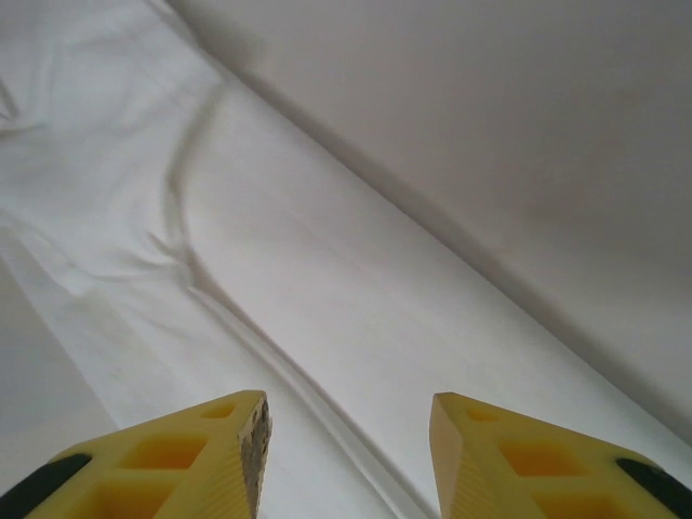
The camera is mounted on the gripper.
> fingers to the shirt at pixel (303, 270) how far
9.0 centimeters
